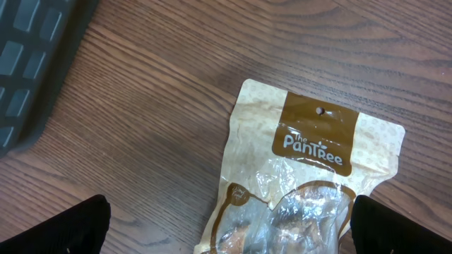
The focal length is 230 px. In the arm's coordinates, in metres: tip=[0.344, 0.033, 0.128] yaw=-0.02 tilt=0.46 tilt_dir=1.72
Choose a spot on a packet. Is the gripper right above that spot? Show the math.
Packet: pixel (313, 152)
Going straight down, the gripper lands at: (235, 163)
Offset right in the image ≈ 0.067 m
Offset up in the image ≈ 0.013 m
Image right, in the arm's axes = (cos(yaw), sin(yaw)) = (cos(-0.02), sin(-0.02)) = (1.000, -0.020)
Image up, in the arm's axes = (-sin(yaw), cos(yaw)) = (0.020, 1.000)
Move = offset right * image right + offset up * image up = 0.067 * (1.000, -0.020) + 0.013 * (0.020, 1.000) = (0.067, 0.012) m
Target = tip + move = (0.344, 0.033) + (0.067, 0.012) = (0.411, 0.045) m
Distance to move = sqrt(0.067^2 + 0.012^2) = 0.068 m
Lined up (within 0.02 m)? 0.068 >= 0.02, so no
